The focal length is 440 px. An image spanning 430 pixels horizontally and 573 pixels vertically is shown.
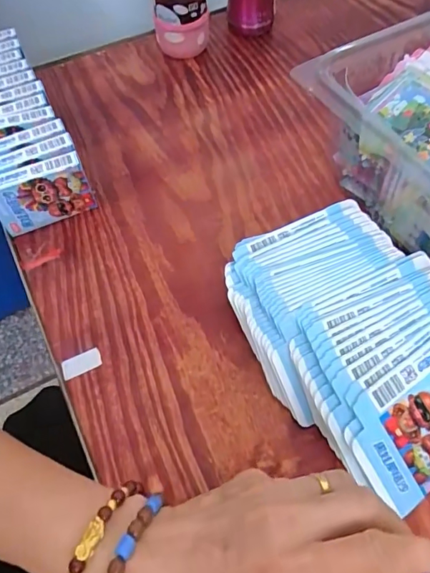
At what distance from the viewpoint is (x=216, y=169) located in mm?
501

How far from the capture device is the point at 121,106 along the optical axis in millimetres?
556

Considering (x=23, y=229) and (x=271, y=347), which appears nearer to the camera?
(x=271, y=347)

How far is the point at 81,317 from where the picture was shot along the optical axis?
1.343 ft

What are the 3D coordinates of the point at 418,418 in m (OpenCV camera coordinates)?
(0.149, 0.095, 0.329)

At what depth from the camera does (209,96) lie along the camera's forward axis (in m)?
0.571

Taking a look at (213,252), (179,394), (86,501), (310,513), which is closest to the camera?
(310,513)

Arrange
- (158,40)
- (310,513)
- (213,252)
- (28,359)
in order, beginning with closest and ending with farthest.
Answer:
(310,513), (213,252), (158,40), (28,359)

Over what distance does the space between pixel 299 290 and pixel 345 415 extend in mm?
102

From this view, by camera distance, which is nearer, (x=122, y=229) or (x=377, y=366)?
(x=377, y=366)

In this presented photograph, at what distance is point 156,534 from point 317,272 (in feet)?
0.740

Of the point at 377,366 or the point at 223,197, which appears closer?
the point at 377,366

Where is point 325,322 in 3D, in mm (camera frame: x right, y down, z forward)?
(87, 27, 348)

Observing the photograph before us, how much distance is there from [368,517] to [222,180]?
360 millimetres

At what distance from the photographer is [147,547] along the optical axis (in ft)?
0.762

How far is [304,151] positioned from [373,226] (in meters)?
0.154

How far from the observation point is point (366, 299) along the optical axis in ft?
1.166

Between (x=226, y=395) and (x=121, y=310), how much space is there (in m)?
0.121

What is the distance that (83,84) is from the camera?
615 millimetres

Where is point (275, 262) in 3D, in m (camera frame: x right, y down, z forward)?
(0.053, -0.022, 0.383)

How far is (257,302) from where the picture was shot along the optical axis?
0.370 meters

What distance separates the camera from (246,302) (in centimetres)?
37.4

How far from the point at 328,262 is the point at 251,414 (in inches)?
5.53
